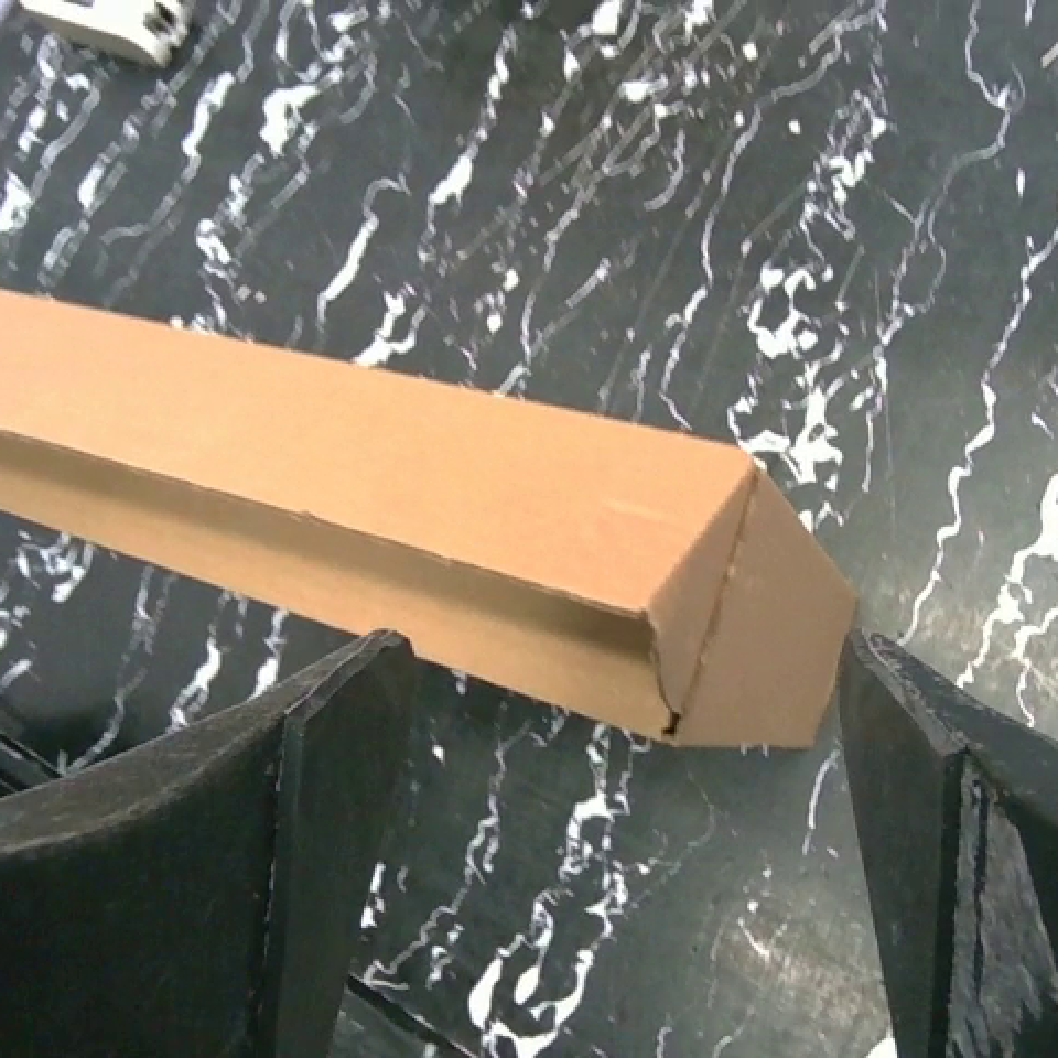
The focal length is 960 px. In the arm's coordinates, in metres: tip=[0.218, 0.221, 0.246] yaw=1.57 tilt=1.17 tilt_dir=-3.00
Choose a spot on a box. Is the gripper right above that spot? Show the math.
Box: at (587, 556)
Going straight down, the gripper lands at: (795, 725)
Offset right in the picture ≈ -0.015 m
Offset up in the picture ≈ 0.023 m
Picture right, in the arm's axes = (cos(yaw), sin(yaw)) = (cos(1.57), sin(1.57)) = (0.001, 1.000)
Picture up, in the arm's axes = (-sin(yaw), cos(yaw)) = (-1.000, 0.001)
Move = offset right × picture right + offset up × picture up = -0.015 × (0.001, 1.000) + 0.023 × (-1.000, 0.001) = (-0.023, -0.015) m
Goal = tip + move = (0.218, 0.221) + (-0.023, -0.015) = (0.195, 0.206) m
Distance to move = √((-0.023)² + (-0.015)²) = 0.027 m
Lined up (within 0.02 m)? 0.027 ≥ 0.02, so no
